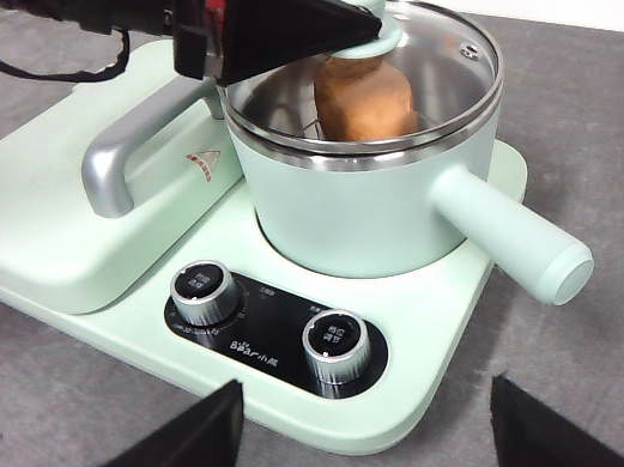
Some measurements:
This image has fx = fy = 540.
Prompt: How far am I from the steamer located at 355,210, measured at the fingertips?
a) 16.7 centimeters
b) 7.9 centimeters
Response: a)

Prompt: alignment move for the lid located at 450,42?
a) right 5.2 centimeters, then up 8.0 centimeters
b) right 5.2 centimeters, then down 8.0 centimeters
c) left 5.2 centimeters, then up 8.0 centimeters
d) left 5.2 centimeters, then down 8.0 centimeters
Response: a)

Prompt: How much does the wrist need to advance for the fingertips to be even with the orange-brown potato located at 365,95?
a) 21.0 centimeters
b) 43.3 centimeters
Response: a)

Prompt: How much do I need to move up or down, in my own frame, to center the gripper on the orange-brown potato located at 365,95?
a) down 5.2 centimeters
b) up 5.2 centimeters
Response: b)

